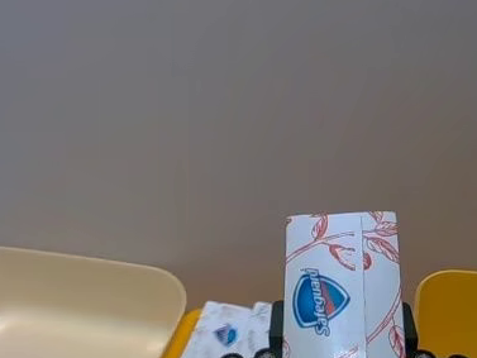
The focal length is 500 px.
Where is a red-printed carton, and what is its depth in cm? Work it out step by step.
Location: (343, 330)
Opposite edges: (284, 313), (400, 310)
Span in the image = sqrt((400 - 284)^2 + (313 - 310)^2) = 116 px
Real span: about 3.4 cm
Distance from the camera = focal length * real span / span in the image = 500 * 3.4 / 116 = 14.7 cm
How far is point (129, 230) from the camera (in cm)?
42.0
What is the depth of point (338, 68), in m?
0.311
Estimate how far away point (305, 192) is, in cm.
36.8
